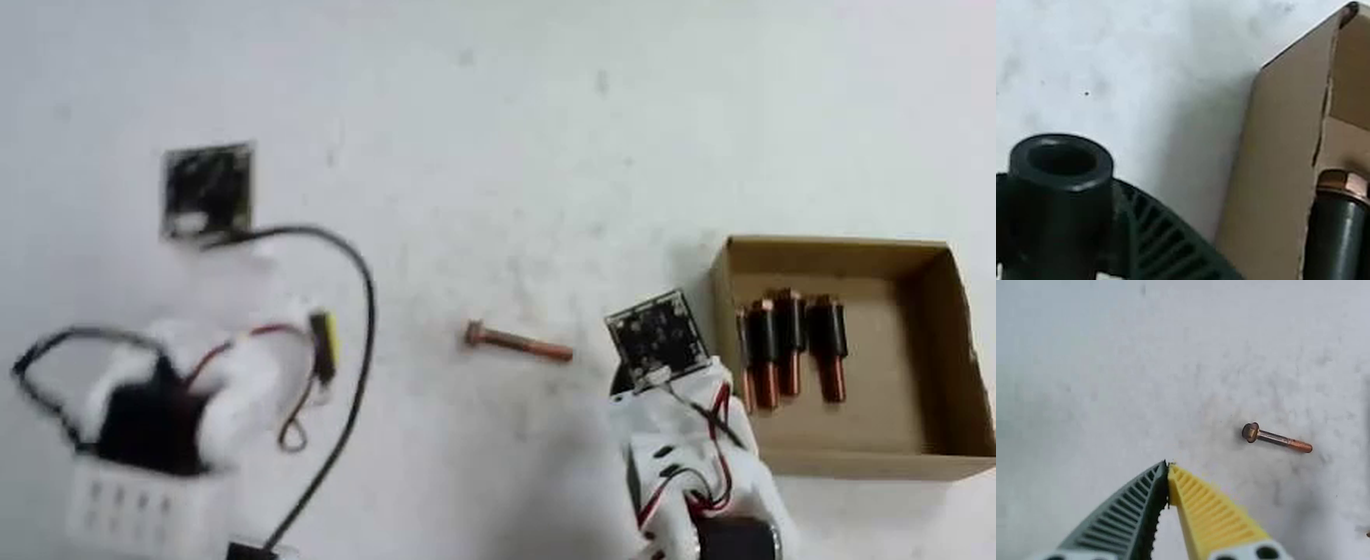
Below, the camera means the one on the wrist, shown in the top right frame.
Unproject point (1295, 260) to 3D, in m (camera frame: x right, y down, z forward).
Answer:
(0.027, 0.030, 0.168)

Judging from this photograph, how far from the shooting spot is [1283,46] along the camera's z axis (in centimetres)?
25.1

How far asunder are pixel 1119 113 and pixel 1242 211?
0.164 feet

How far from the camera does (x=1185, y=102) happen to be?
224mm

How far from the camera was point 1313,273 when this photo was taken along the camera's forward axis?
211 mm

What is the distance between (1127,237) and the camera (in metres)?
0.118

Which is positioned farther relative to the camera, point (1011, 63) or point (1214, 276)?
point (1011, 63)

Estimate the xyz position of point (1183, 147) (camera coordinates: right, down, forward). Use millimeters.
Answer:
(0, 3, 218)

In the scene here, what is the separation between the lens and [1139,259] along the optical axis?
108 mm

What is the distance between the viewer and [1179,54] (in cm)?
23.0

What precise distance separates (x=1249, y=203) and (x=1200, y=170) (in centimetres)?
2.2

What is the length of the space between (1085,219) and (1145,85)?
0.343 ft

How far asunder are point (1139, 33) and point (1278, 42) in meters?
0.056

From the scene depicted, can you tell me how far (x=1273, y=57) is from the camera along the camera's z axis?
0.247 m

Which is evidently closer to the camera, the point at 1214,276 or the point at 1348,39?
the point at 1214,276

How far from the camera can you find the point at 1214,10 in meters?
0.243

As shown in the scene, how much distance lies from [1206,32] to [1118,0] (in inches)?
1.38

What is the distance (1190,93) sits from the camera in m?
0.226

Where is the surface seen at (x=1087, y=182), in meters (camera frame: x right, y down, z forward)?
(-0.018, 0.008, 0.119)

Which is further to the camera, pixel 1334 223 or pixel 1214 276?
pixel 1334 223

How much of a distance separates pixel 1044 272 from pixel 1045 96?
0.090 m
